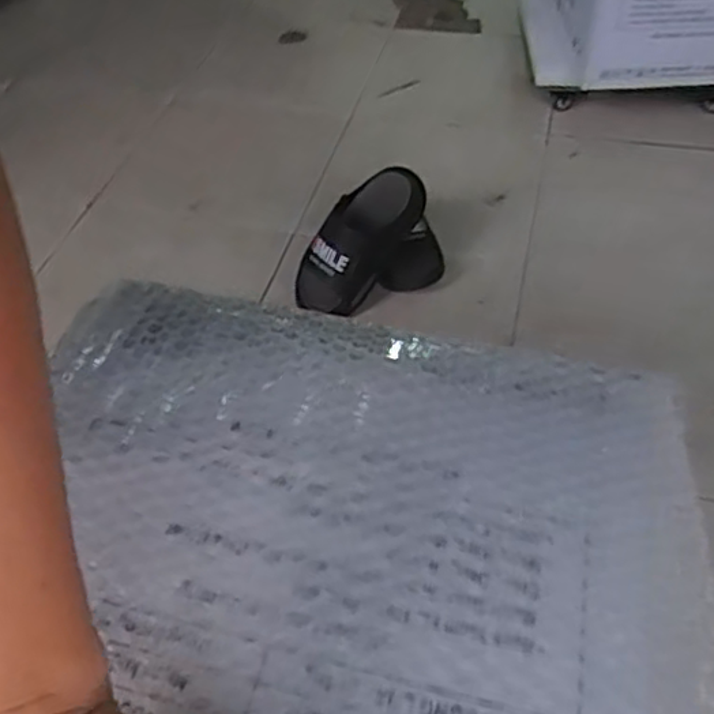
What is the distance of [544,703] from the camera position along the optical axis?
331 millimetres

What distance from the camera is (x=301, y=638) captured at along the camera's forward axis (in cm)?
34.4

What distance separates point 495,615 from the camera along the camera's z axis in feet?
1.175

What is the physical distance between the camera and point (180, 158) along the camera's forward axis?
164.0 cm

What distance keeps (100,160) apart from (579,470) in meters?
1.523

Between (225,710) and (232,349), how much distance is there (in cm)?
19.8

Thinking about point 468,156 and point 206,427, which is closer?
point 206,427

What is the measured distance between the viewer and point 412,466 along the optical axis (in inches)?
15.85

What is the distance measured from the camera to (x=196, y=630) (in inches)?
13.62

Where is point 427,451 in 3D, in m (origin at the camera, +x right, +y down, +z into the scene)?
(0.034, 0.046, 0.408)

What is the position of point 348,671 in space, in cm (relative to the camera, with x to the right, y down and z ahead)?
(-0.4, 12.6, 33.5)

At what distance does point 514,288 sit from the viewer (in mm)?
1392

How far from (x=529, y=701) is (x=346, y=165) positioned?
1515 mm

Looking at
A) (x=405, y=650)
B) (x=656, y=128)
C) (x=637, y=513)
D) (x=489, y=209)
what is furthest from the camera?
(x=656, y=128)

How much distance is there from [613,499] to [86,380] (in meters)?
0.275

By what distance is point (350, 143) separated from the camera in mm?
1729

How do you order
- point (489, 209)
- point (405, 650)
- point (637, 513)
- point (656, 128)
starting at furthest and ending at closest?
1. point (656, 128)
2. point (489, 209)
3. point (637, 513)
4. point (405, 650)

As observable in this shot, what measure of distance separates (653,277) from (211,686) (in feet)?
3.682

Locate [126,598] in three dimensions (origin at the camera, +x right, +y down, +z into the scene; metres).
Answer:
(-0.098, 0.102, 0.349)

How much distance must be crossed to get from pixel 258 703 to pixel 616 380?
10.01 inches

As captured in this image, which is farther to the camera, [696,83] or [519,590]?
[696,83]

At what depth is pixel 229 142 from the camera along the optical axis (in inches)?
63.95

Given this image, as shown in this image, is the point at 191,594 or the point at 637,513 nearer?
the point at 191,594
